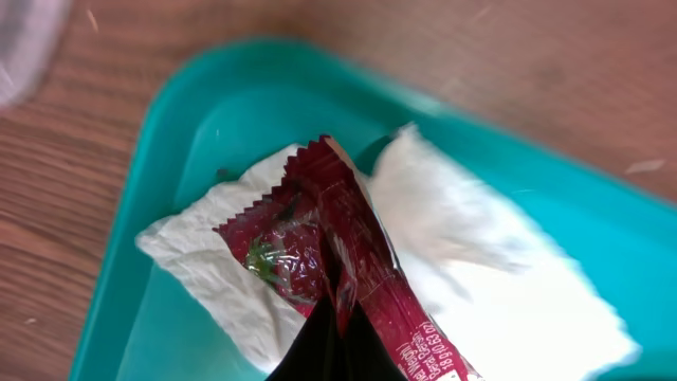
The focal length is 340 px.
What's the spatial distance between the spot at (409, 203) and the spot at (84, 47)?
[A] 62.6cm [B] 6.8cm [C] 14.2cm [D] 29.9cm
[C] 14.2cm
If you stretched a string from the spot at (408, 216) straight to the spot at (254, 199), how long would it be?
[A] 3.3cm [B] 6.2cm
[B] 6.2cm
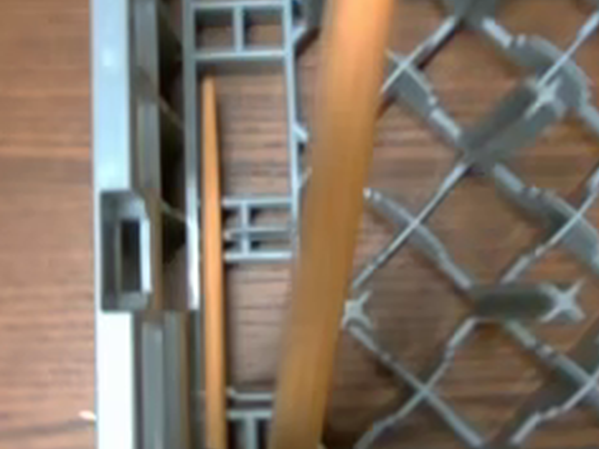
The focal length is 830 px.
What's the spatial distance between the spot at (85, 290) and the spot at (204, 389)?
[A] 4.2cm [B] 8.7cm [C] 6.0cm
[C] 6.0cm
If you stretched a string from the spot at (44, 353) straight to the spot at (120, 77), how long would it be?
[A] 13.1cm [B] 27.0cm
[A] 13.1cm
